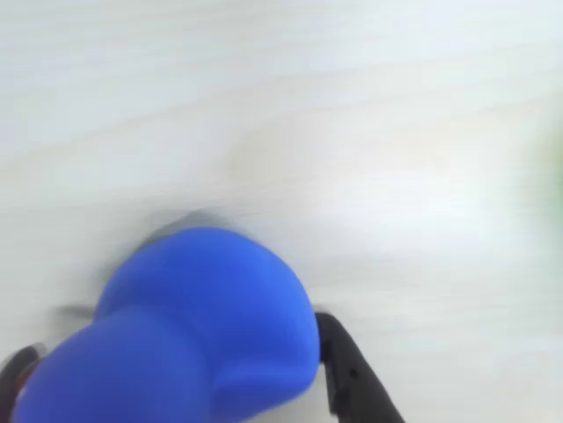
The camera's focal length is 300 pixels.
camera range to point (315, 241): 114 mm
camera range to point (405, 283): 113 mm
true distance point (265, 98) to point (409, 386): 118 mm
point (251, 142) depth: 115 mm
